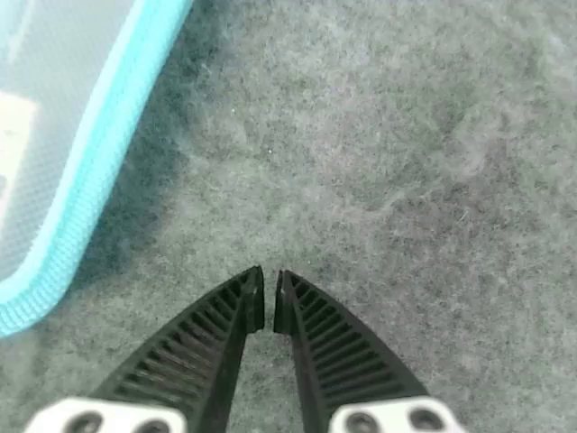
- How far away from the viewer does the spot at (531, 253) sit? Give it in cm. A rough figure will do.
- Roughly 15 cm.
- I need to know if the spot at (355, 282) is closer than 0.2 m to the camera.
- yes
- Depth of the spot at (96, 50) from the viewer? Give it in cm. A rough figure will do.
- It's 13 cm away.
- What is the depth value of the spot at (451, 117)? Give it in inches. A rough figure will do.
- Approximately 6 in.
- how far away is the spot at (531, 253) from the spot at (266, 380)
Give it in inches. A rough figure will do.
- roughly 4 in
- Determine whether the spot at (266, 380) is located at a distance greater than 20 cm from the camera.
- no
